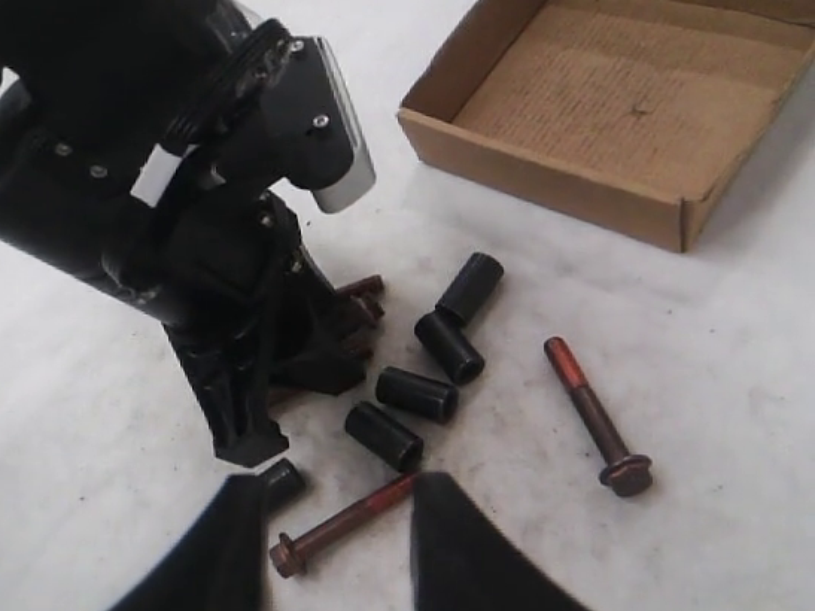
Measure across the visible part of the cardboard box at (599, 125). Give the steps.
Real span ~ 16.6 cm
Edge pixels: (403, 125), (768, 125)
Span in the image = 768 - 403 = 365 px
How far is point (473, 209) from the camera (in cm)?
38.7
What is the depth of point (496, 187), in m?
0.38
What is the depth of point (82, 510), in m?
0.38
